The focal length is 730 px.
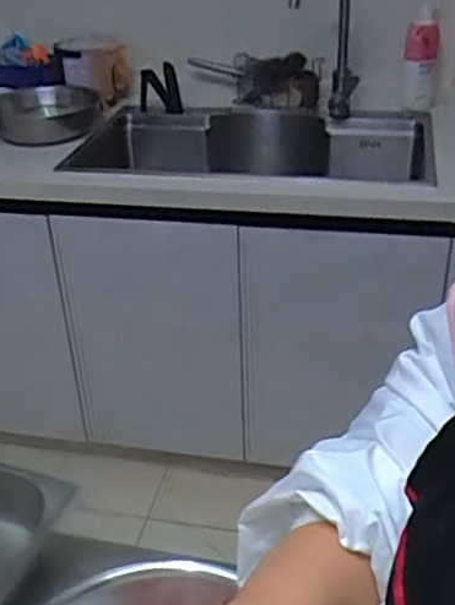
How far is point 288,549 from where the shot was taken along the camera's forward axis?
339mm

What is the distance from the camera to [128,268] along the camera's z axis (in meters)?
1.571

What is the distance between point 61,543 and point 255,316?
952 millimetres

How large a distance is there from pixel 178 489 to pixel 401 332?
2.201 ft

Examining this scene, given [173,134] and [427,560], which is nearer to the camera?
[427,560]

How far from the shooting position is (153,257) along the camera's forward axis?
60.43 inches

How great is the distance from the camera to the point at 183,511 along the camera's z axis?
177.4 centimetres

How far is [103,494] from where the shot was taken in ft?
5.836

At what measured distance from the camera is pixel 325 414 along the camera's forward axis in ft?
5.826

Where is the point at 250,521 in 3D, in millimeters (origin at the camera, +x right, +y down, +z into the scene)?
(12, 116, 386)

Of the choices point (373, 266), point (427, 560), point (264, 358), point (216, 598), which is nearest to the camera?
point (427, 560)

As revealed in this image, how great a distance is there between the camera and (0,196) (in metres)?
1.574

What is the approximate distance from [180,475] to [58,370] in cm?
40.4

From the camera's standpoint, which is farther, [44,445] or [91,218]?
[44,445]

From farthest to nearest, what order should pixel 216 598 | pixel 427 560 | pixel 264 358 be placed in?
pixel 264 358 > pixel 216 598 > pixel 427 560

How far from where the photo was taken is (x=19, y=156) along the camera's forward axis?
67.83 inches

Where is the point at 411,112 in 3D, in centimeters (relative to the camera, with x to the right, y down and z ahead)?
(44.3, -45.9, 179.9)

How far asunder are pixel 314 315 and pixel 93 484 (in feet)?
2.277

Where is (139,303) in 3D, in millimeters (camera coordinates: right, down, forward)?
(-196, 2, 1625)

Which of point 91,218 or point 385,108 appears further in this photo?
point 385,108

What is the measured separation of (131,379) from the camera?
1.756 metres

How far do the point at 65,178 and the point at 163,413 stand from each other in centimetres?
62.4

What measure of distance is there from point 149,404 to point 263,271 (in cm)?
48.0
